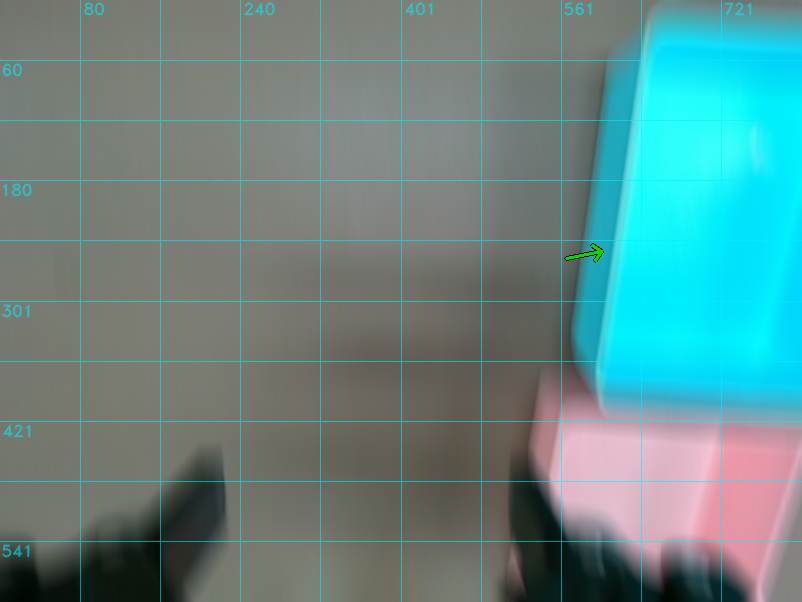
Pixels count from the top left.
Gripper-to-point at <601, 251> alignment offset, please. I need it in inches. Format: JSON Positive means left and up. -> {"left_in": -7.9, "up_in": 2.9}
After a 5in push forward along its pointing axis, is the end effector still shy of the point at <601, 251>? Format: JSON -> {"result": true}
